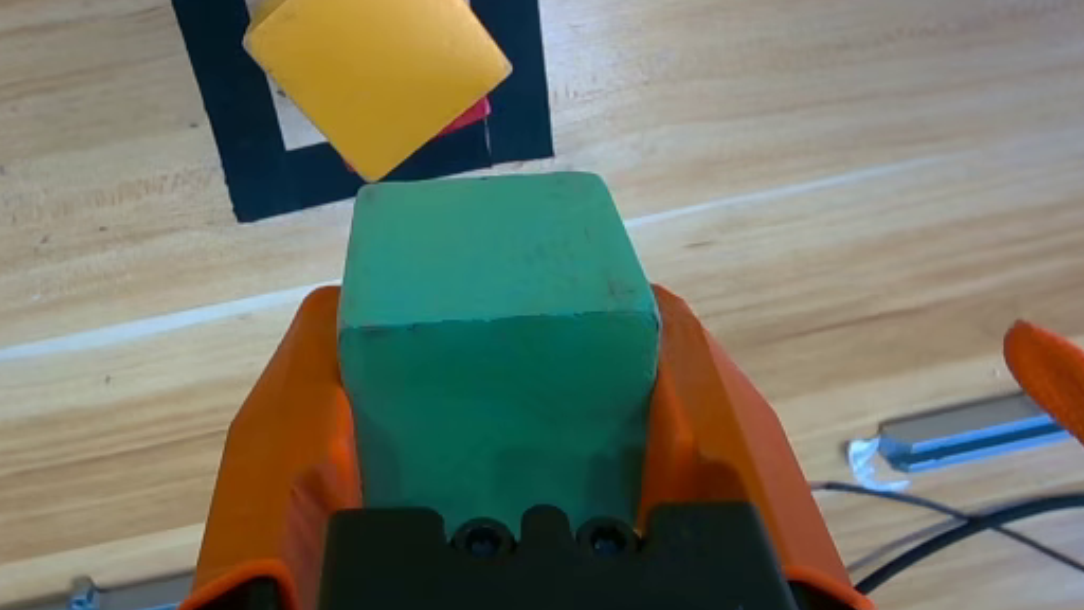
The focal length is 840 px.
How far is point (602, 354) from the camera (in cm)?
11.3
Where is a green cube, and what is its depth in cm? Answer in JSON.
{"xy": [492, 335], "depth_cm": 11.2}
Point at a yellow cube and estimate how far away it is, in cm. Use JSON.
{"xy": [377, 39], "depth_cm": 16.1}
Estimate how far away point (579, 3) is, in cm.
24.3
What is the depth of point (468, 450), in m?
0.12
